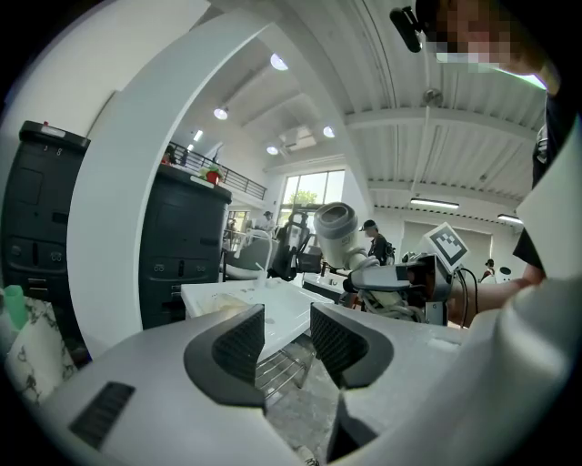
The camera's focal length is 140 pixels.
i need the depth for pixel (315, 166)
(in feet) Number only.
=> 19.1
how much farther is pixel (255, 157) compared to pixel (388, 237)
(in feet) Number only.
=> 6.3
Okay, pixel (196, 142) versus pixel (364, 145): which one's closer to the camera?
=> pixel (364, 145)
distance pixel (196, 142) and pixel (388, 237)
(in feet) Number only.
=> 27.3
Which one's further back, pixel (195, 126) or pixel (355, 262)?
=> pixel (195, 126)
